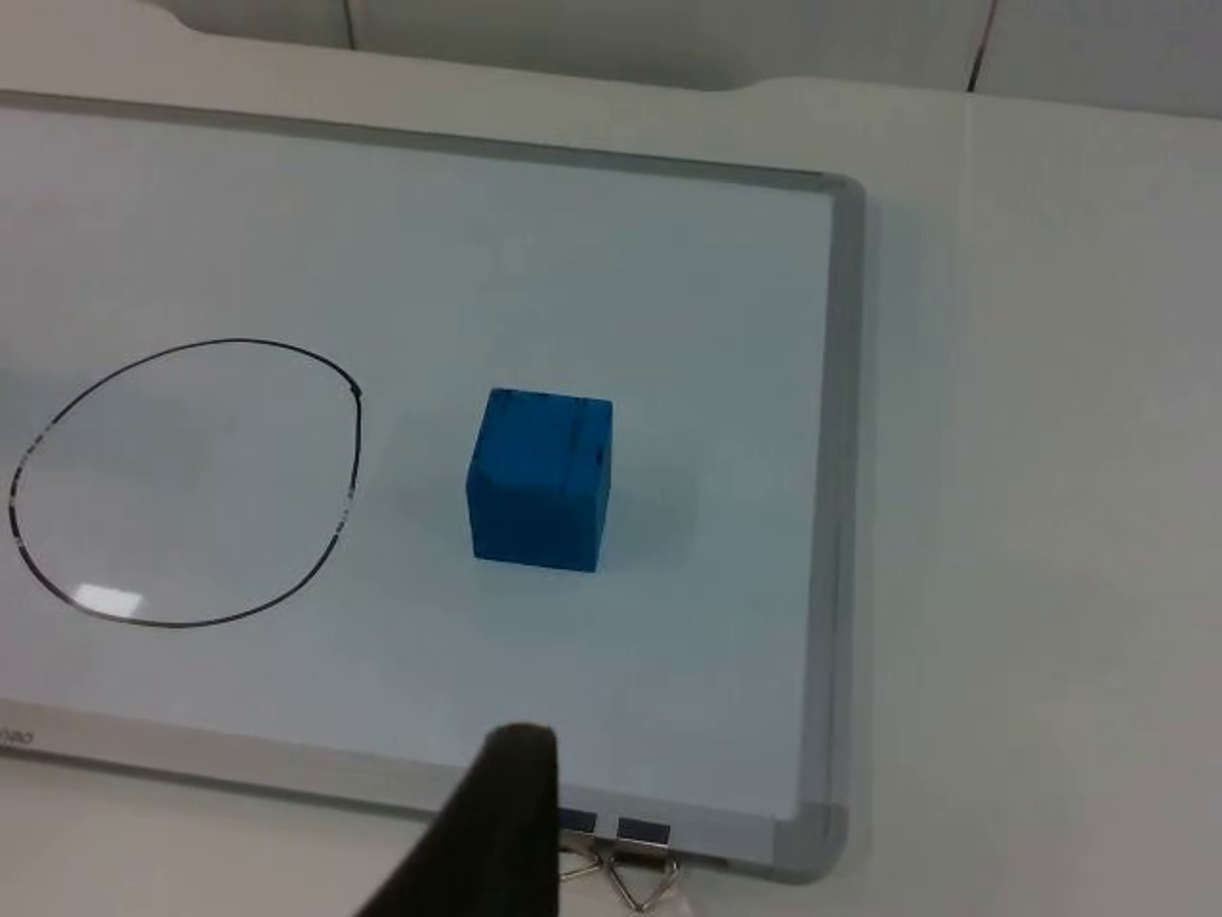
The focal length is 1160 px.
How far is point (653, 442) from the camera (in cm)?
51.5
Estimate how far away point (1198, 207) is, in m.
0.64
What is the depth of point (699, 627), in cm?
45.3
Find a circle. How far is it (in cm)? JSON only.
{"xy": [191, 482], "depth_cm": 49.9}
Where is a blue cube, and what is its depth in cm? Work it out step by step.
Pixel: (543, 478)
Edges: (528, 564), (548, 395)
Span in pixels = sqrt((548 - 528)^2 + (564 - 395)^2) = 170 px
Real span ≈ 6.8 cm
Depth = focal length * real span / span in pixels = 1160 * 6.8 / 170 = 46.4 cm
